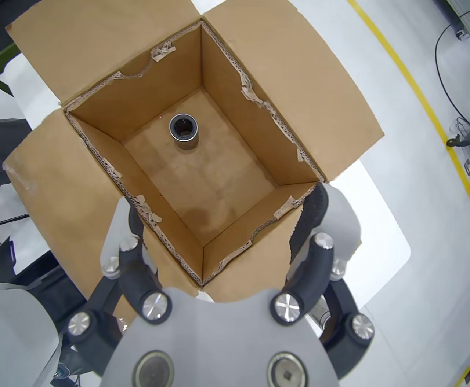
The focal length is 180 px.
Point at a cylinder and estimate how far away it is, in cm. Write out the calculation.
Location: (183, 126)
Edges: (170, 132), (198, 131)
Span in the image = sqrt((198 - 170)**2 + (132 - 131)**2) = 28 px
Physical span ~ 4.9 cm
Distance from the camera = focal length * physical span / span in the image = 180 * 4.9 / 28 = 31.5 cm
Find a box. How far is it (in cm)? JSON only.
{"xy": [283, 118], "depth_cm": 24.3}
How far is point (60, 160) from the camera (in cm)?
20.7
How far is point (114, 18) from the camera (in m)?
0.208
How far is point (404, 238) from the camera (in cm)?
43.1
